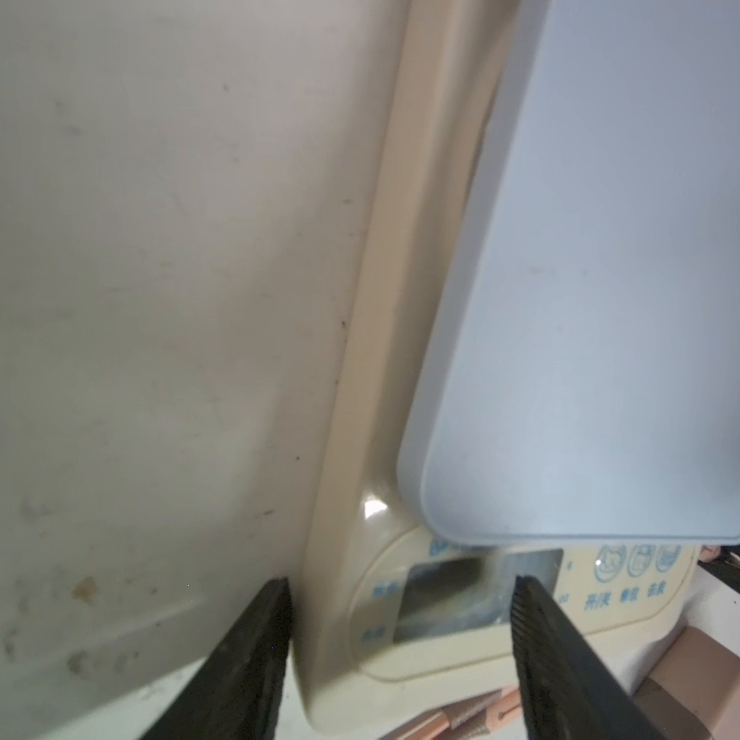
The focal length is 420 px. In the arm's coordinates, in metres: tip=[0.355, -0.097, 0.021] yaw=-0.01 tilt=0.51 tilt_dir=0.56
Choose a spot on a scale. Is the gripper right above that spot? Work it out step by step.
Scale: at (403, 641)
Where the gripper would land: (407, 599)
Gap right in the image ≈ -0.003 m
Gap up in the image ≈ -0.005 m
Image right, in the arm's axes = (cos(yaw), sin(yaw)) = (cos(-0.01), sin(-0.01)) = (1.000, -0.010)
Image up, in the arm's axes = (-sin(yaw), cos(yaw)) = (0.010, 1.000)
Move = gap right · image right + gap up · image up = -0.003 · (1.000, -0.010) + (-0.005) · (0.010, 1.000) = (-0.003, -0.005) m
New position = tip + move = (0.355, -0.097) + (-0.003, -0.005) = (0.352, -0.102) m
Length of the move = √((-0.003)² + (-0.005)²) = 0.006 m
Lined up (within 0.02 m)? 0.006 < 0.02, so yes
